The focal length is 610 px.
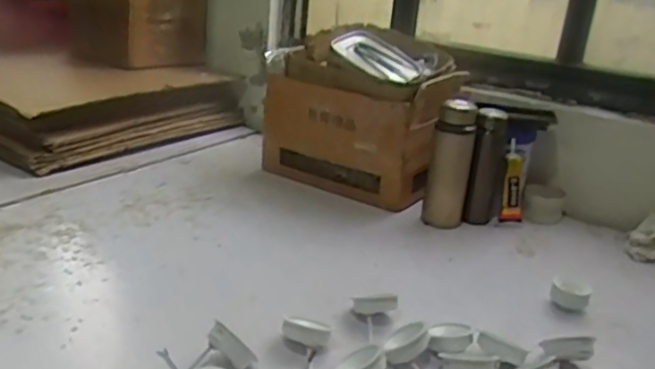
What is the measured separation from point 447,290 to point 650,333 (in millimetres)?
311

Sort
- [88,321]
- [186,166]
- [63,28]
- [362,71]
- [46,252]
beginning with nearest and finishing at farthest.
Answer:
[88,321], [46,252], [362,71], [186,166], [63,28]

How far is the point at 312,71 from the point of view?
130.6 centimetres

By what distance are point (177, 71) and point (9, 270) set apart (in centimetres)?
88.5

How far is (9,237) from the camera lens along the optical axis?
993 millimetres

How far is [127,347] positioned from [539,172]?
956 mm

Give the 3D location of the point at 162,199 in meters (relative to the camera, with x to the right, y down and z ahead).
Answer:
(-0.331, 0.030, 1.230)

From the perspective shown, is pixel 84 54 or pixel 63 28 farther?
pixel 63 28

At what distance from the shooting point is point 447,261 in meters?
1.105

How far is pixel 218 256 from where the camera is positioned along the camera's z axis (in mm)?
1014

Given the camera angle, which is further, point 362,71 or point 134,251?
point 362,71

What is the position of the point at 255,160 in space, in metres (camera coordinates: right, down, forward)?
(-0.171, -0.056, 1.460)

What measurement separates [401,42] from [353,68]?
23.0cm

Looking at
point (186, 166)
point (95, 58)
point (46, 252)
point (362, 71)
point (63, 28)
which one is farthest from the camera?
point (63, 28)

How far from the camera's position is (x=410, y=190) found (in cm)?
126.7

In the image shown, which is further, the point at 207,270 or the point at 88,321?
the point at 207,270

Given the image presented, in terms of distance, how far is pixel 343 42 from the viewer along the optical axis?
50.60 inches

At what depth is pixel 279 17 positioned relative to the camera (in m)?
1.685

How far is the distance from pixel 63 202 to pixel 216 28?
31.17 inches

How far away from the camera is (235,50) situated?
5.731ft

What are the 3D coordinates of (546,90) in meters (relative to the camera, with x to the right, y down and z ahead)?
(0.511, -0.218, 1.433)

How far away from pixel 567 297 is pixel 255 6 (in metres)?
1.140

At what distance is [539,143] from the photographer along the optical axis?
51.13 inches
